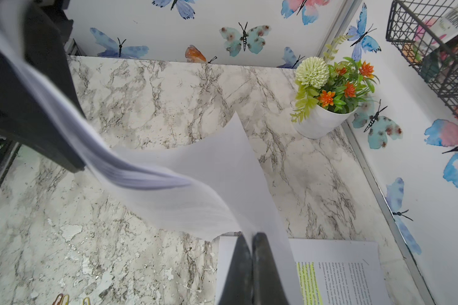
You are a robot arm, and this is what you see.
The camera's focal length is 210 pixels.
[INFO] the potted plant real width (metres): 0.129
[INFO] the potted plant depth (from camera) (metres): 0.415
